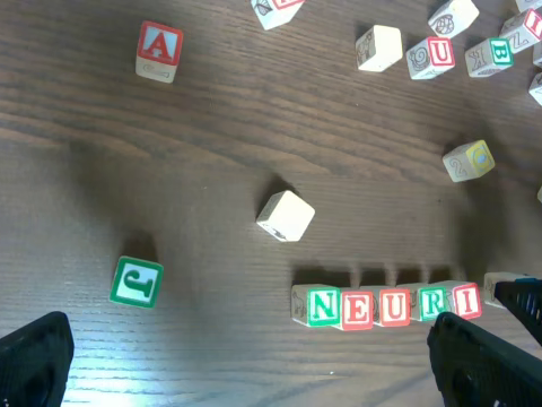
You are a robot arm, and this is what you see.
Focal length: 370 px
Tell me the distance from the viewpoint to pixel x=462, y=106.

approximately 16 in

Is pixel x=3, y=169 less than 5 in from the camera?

nope

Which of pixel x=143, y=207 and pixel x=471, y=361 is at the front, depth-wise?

pixel x=471, y=361

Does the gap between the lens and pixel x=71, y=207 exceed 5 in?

yep

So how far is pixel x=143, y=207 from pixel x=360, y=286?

approximately 8 in

